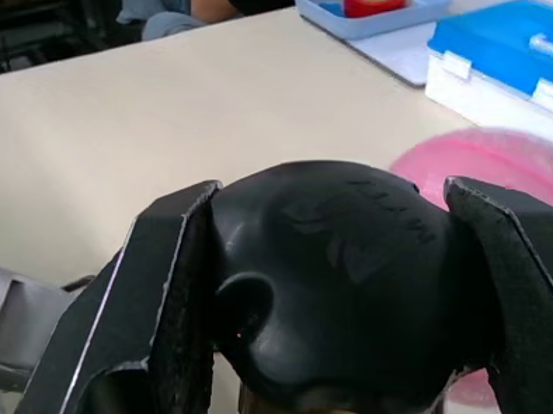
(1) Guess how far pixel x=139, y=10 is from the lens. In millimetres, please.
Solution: About 1446 millimetres.
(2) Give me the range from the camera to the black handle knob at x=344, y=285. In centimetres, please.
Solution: About 7.3 centimetres.
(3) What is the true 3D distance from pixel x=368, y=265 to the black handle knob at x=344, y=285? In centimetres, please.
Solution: About 0.4 centimetres.
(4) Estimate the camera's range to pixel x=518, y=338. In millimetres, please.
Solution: About 71 millimetres.
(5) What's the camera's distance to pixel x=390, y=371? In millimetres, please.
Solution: About 69 millimetres.
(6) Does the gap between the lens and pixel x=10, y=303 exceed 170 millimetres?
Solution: Yes.
